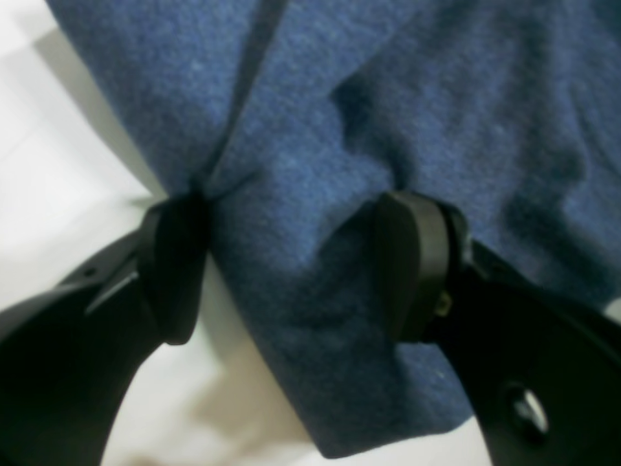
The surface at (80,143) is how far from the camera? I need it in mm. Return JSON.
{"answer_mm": 115}
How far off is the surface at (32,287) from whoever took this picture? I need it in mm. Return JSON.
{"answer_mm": 113}
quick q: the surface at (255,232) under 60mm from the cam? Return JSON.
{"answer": false}
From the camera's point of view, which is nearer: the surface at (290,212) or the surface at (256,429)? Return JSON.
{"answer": "surface at (290,212)"}
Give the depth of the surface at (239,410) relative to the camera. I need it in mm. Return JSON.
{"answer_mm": 133}
